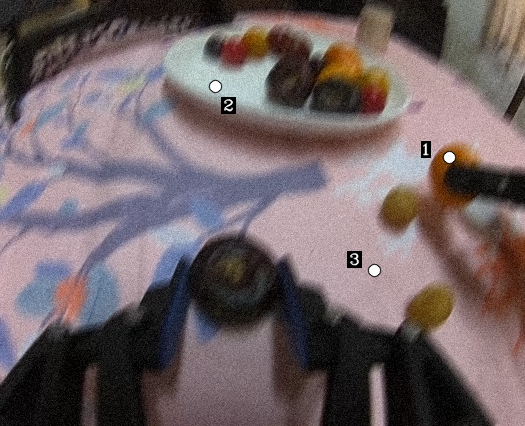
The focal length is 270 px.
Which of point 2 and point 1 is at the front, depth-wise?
point 1
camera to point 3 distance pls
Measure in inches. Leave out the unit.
6
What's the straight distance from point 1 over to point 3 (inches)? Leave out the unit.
3
